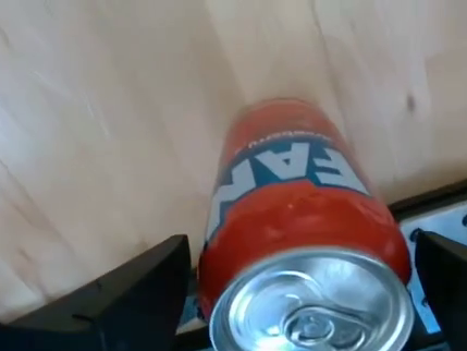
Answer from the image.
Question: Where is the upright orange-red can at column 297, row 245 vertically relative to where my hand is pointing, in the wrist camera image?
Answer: 1.7 cm up

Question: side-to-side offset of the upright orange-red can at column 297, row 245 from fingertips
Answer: 0.4 cm to the left

